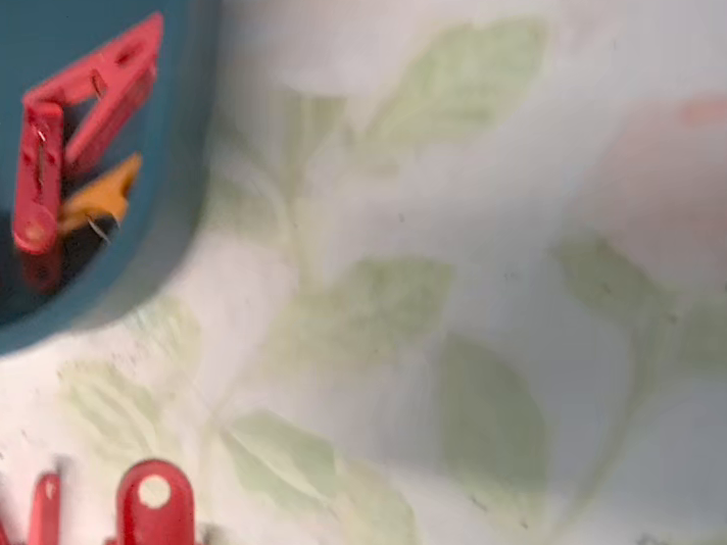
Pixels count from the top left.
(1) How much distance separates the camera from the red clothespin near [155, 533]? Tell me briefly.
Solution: Its depth is about 99 millimetres.
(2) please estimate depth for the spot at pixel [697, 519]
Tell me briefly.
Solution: 197 millimetres.
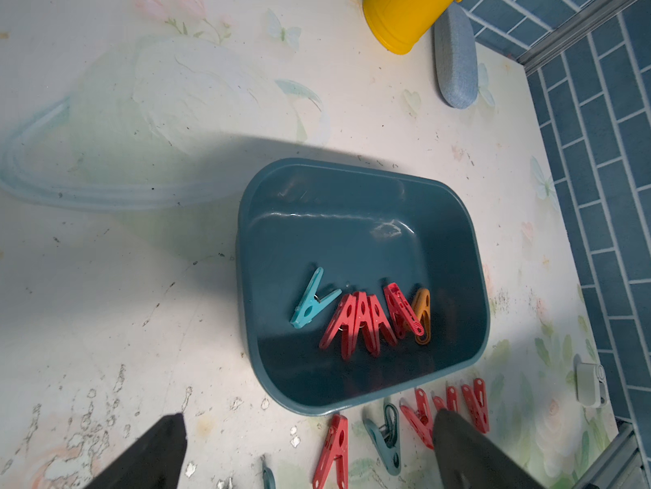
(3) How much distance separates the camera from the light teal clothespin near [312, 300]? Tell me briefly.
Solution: Its depth is about 239 millimetres.
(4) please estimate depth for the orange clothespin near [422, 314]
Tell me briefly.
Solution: 303 millimetres.
